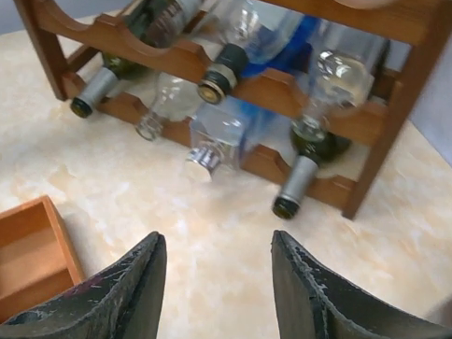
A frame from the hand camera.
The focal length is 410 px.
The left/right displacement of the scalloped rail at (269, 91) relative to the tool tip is 4.2 cm to the right.
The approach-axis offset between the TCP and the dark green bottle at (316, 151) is 24.3 cm.
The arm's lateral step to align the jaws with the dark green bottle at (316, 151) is 10.2 cm to the right.
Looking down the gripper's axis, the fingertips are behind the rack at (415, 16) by 18.0 cm.
